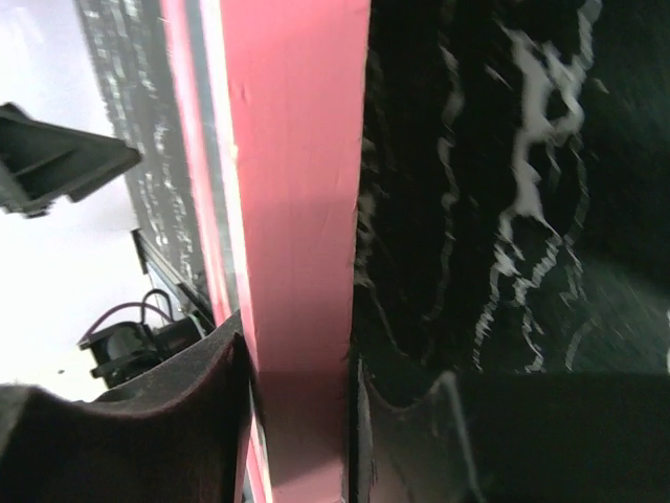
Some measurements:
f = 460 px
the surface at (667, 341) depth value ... 15 centimetres.
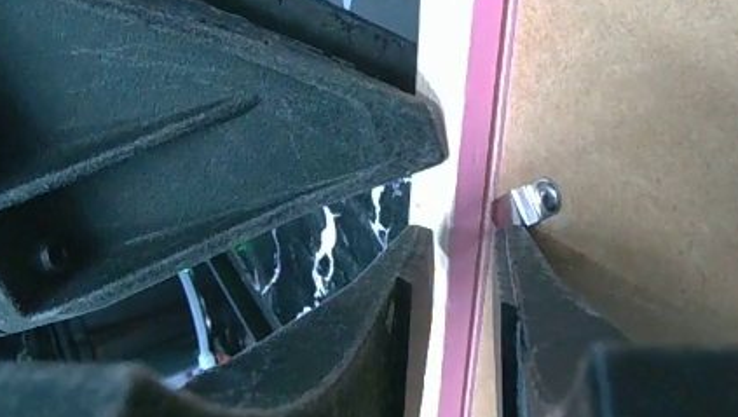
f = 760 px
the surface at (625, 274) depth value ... 13 centimetres.
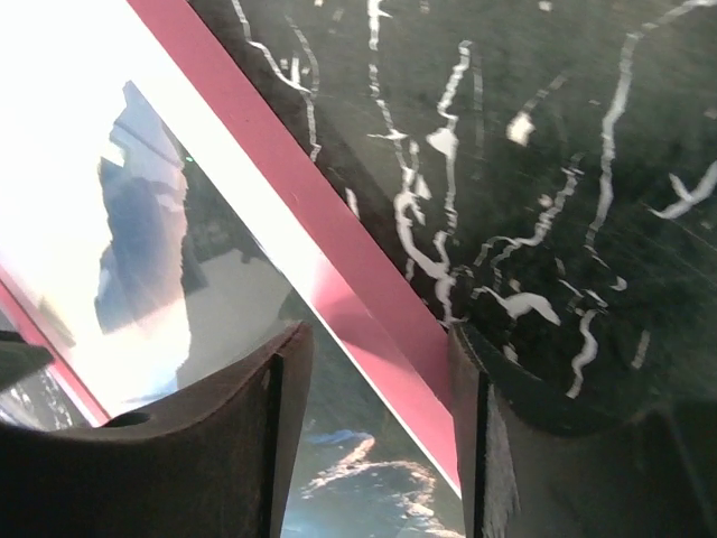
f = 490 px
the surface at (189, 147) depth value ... 17 centimetres.
